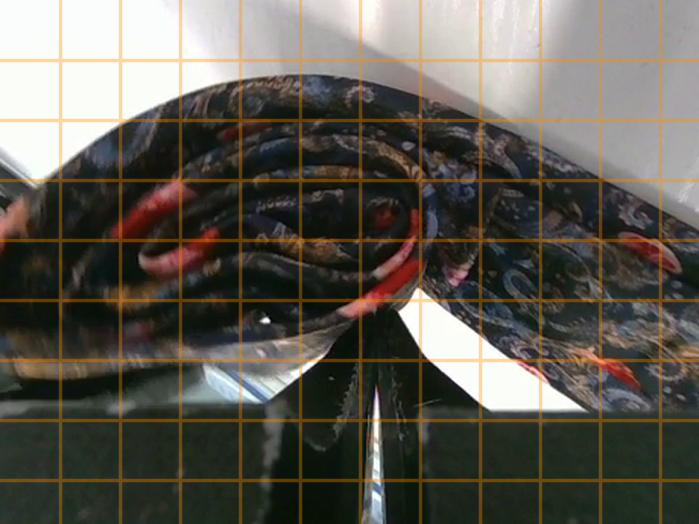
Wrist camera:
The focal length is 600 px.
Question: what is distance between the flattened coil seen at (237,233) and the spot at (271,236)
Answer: Approximately 0.8 centimeters.

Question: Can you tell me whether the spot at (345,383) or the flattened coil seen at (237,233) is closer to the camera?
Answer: That would be the spot at (345,383).

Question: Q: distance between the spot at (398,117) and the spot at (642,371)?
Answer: Straight line: 8.0 centimeters.

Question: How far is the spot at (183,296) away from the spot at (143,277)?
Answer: Close to 1.0 centimeters.

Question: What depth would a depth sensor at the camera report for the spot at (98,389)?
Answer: Roughly 14.2 centimeters.

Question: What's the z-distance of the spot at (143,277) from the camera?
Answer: Looks like 13.7 centimeters.

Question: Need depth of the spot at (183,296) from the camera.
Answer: It's about 13.6 centimeters away.

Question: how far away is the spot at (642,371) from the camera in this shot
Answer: 12.8 centimeters or so.

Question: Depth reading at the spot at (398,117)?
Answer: Its depth is about 13.2 centimeters.

